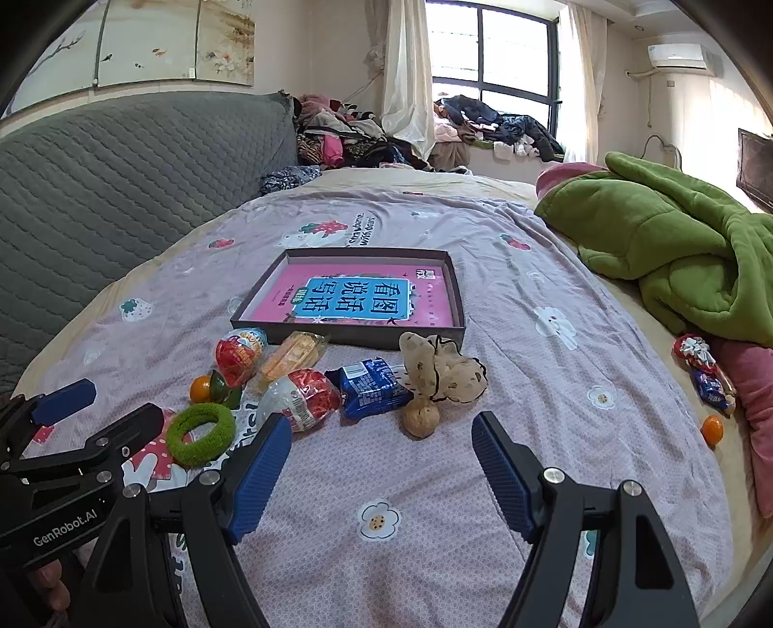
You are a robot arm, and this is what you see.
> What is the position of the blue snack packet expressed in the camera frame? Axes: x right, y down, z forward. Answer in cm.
(-1.0, 4.6, 26.3)
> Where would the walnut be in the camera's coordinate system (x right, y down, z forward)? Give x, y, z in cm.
(3.2, 6.9, 24.5)
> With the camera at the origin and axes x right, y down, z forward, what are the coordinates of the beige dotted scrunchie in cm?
(4.9, 2.7, 24.2)
